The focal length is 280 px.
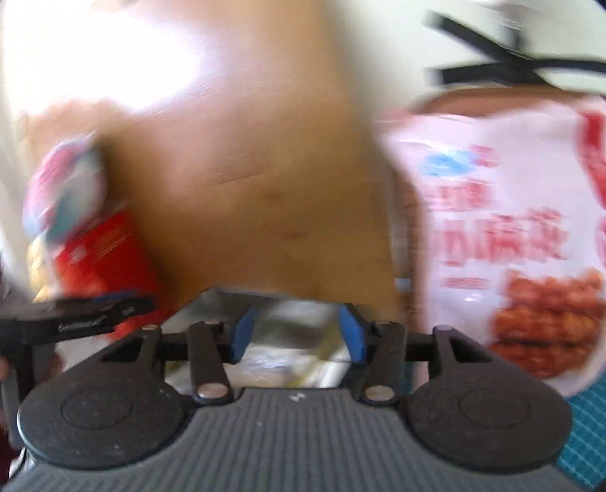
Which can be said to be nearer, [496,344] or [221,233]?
[496,344]

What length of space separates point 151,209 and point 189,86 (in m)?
0.20

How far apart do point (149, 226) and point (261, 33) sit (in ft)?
1.10

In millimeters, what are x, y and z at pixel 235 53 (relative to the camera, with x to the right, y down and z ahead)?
(-61, -190, 234)

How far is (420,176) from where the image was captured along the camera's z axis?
0.20 m

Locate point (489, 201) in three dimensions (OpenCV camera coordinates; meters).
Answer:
(0.142, -0.030, 0.170)

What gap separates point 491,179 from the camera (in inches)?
6.75

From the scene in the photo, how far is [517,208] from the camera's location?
0.16 metres

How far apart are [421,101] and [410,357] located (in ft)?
0.76

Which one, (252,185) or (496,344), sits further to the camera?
(252,185)

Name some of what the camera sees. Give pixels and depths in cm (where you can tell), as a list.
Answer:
- large pink-and-white snack bag [511, 246]: 15.9 cm
- teal mat [583, 435]
- open dark box [212, 299]

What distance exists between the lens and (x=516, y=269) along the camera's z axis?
0.512 ft

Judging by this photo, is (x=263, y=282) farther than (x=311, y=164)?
Yes

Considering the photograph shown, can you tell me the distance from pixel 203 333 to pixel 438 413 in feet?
0.24

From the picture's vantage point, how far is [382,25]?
0.634 ft

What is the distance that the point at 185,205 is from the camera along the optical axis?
1.180 feet

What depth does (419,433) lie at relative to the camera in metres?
0.04

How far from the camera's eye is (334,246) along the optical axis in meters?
0.33
